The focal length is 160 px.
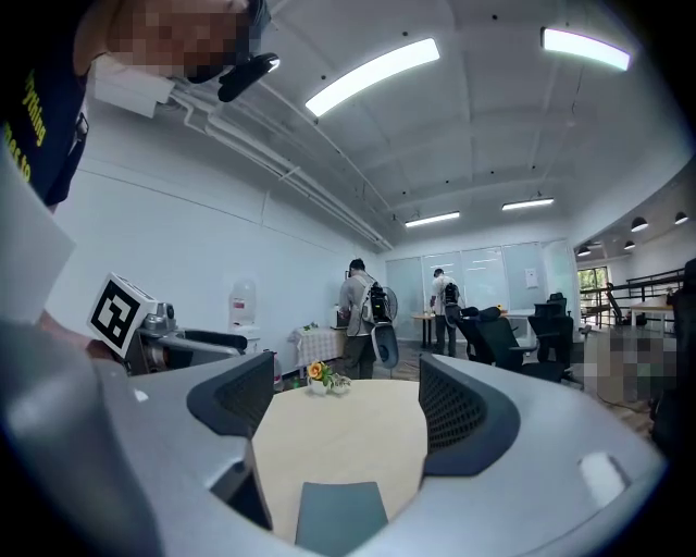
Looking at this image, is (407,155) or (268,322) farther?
(407,155)

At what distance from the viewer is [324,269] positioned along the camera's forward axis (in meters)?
2.974

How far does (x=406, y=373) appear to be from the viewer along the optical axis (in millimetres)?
2147

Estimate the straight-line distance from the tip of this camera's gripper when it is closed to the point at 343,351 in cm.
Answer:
200.1

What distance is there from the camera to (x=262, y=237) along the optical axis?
201.5 cm

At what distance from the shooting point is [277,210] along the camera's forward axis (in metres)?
2.241

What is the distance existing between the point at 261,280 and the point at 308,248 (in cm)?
100.2

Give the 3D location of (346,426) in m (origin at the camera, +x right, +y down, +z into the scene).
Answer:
(-0.002, 0.477, 0.405)

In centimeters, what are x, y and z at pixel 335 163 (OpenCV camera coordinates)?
(-22.2, -213.3, 277.8)

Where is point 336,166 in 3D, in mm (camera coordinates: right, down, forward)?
(-206, -2122, 2869)

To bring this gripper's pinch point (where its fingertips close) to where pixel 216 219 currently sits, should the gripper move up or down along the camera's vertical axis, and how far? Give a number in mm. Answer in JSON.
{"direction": "up", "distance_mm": 689}

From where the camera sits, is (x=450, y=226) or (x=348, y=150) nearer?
(x=348, y=150)

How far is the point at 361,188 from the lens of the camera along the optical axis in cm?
342.2

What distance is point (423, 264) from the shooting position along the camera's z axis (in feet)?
14.058

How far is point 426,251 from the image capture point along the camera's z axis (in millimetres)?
4266

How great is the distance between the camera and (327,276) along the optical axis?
3026 millimetres

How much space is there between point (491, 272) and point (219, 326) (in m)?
5.297

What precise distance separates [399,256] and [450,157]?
113.18 inches

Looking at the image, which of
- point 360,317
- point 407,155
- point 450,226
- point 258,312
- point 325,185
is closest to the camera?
point 360,317

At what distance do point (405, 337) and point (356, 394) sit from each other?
4.160 meters

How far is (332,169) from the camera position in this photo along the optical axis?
242.1 centimetres

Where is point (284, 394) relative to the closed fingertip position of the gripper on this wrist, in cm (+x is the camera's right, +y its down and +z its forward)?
(-26.0, 45.5, 47.6)

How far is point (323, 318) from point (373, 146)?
3141 mm

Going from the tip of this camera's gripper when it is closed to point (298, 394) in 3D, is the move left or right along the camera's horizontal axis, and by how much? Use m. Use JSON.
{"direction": "left", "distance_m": 0.200}

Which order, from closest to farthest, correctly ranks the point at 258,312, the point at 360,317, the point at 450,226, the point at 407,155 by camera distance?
the point at 360,317 → the point at 258,312 → the point at 407,155 → the point at 450,226

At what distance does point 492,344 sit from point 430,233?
12.230ft

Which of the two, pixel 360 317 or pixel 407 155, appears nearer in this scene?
pixel 360 317
